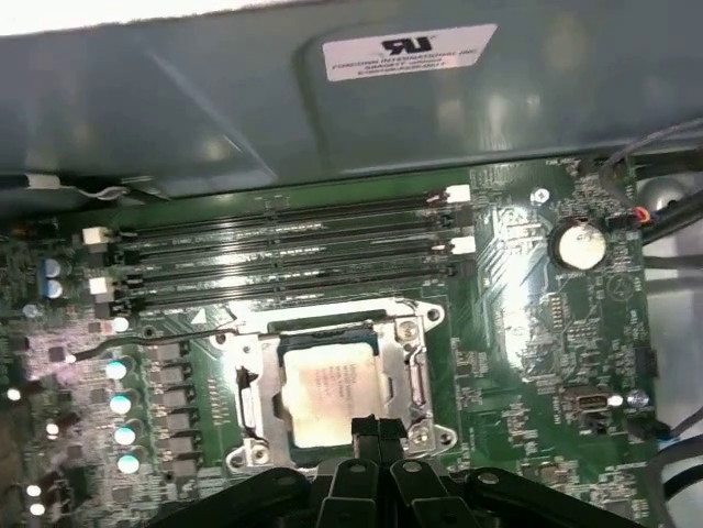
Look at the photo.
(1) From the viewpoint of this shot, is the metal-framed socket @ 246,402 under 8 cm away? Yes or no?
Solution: no
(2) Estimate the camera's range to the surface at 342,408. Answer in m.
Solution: Approximately 0.186 m.
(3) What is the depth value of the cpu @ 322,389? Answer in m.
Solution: I'd say 0.186 m.
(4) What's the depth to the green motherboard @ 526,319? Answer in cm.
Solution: It's roughly 19.3 cm from the lens.
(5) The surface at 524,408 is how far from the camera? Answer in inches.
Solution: Somewhere near 7.7 in.
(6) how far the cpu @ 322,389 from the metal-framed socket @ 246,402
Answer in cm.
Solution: Somewhere around 3.3 cm.
